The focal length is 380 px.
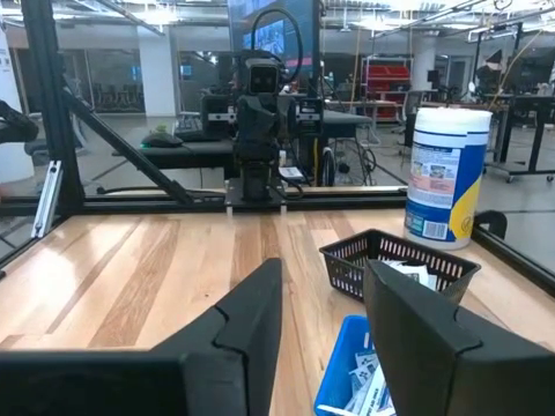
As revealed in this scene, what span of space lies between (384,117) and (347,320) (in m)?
4.443

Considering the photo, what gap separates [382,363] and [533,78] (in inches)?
187.25

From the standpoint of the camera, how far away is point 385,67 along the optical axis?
4280 mm

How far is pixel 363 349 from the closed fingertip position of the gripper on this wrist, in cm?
22.8

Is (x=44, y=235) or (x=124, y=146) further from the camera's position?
(x=124, y=146)

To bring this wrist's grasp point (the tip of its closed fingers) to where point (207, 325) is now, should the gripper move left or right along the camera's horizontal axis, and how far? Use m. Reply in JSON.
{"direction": "left", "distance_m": 0.027}

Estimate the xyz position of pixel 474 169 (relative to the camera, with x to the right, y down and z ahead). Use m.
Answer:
(0.290, -0.057, 0.540)

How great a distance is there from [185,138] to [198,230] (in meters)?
0.630

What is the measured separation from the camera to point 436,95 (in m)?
4.257

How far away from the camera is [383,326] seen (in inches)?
3.47

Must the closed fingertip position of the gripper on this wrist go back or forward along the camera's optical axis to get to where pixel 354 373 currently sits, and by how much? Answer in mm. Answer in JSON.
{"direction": "forward", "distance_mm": 177}

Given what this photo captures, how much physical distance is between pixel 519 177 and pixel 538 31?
5.080 feet

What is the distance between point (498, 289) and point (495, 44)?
4.738 meters

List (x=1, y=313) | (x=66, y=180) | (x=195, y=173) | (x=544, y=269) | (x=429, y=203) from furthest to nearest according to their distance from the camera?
(x=195, y=173)
(x=66, y=180)
(x=429, y=203)
(x=544, y=269)
(x=1, y=313)

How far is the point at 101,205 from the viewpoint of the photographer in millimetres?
727

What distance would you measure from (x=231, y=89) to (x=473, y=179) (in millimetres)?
395

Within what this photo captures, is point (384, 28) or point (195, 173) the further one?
point (384, 28)

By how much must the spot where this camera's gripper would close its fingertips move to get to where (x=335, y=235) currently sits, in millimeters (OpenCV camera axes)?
(84, 27, 520)

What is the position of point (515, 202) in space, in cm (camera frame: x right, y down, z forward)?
(217.0, -4.7, 334.0)

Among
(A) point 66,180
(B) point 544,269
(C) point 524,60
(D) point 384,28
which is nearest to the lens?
(B) point 544,269

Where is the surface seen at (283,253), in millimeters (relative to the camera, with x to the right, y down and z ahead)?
(10, 68, 558)

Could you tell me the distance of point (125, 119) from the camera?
394.3 cm

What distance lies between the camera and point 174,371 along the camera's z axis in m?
0.035

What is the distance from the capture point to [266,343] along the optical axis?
76 millimetres

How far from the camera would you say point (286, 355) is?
13.77 inches

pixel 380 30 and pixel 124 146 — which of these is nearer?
pixel 124 146

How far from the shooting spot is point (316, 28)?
942mm
